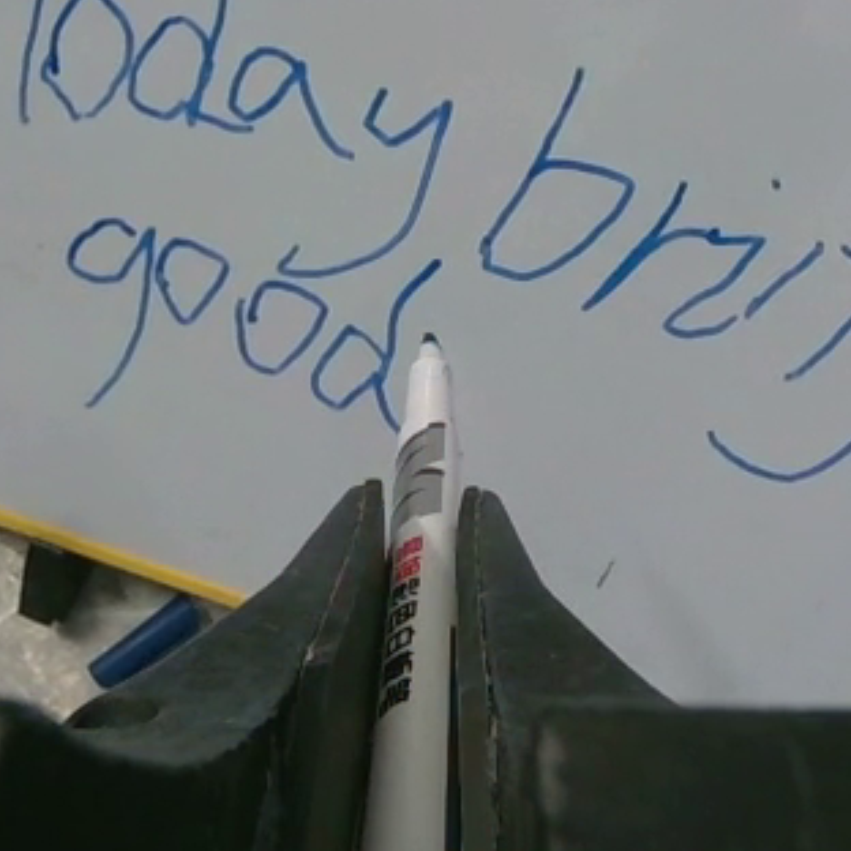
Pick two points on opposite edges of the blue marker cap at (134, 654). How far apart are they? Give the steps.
True span ~ 4.1 cm
Edge pixels: (99, 681), (197, 606)
Span in pixels = sqrt((197 - 99)**2 + (681 - 606)**2) = 123 px
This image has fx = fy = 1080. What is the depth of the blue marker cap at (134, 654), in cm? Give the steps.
Depth = focal length * true span / span in pixels = 1080 * 4.1 / 123 = 36.0 cm
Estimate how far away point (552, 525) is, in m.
0.32
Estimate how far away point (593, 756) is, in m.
0.03
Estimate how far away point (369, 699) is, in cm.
11.7
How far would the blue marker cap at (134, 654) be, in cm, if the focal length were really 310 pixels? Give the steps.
Depth = focal length * true span / span in pixels = 310 * 4.1 / 123 = 10.3 cm
